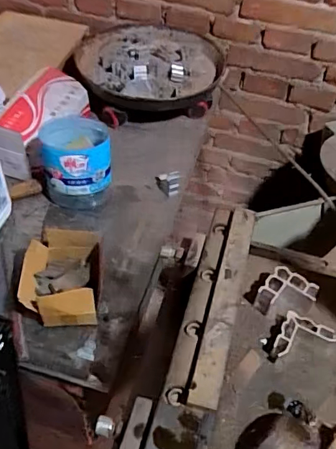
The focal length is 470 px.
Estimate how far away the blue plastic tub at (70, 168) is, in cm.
86.2
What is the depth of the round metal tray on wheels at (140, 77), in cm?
108.2
